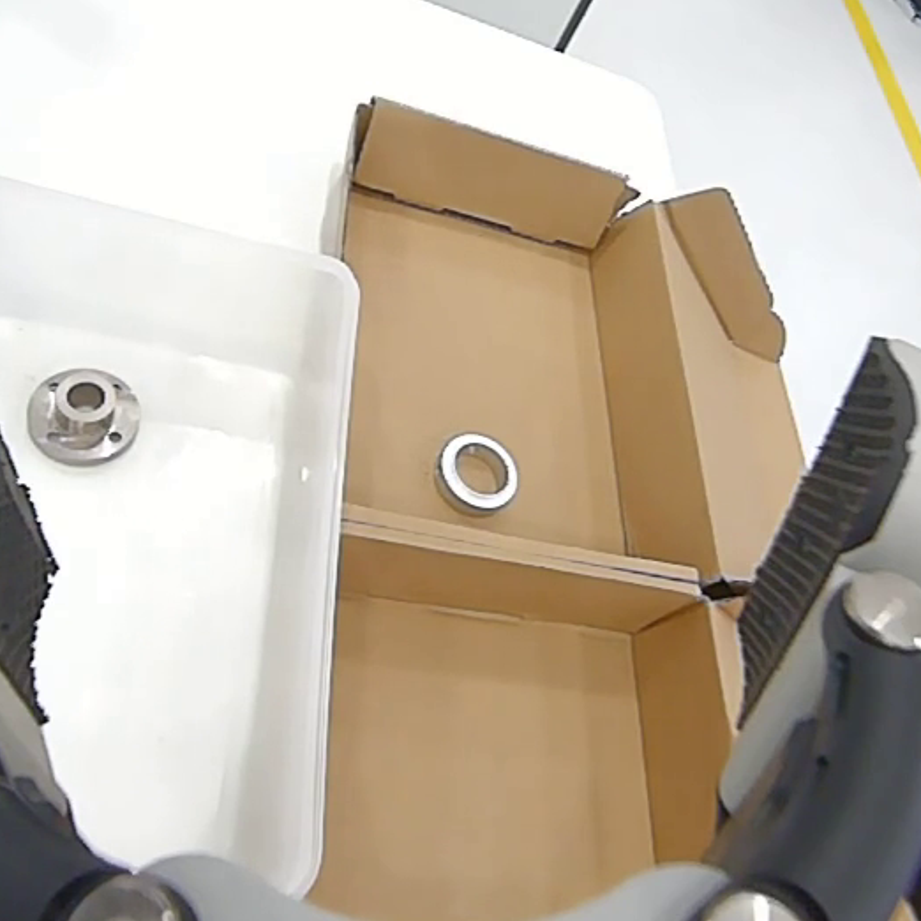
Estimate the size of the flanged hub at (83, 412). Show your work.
Real size ~ 5.1 cm
Edges: (83, 369), (83, 466)
Size in pixels = 466 - 369 = 97 px
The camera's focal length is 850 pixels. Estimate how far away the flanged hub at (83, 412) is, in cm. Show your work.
Distance from the camera = focal length * real size / size in pixels = 850 * 5.1 / 97 = 44.7 cm
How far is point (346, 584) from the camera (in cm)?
44.4
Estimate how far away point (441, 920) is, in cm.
38.4
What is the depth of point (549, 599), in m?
0.462
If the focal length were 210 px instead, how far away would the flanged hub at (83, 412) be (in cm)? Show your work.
Distance from the camera = focal length * real size / size in pixels = 210 * 5.1 / 97 = 11.0 cm
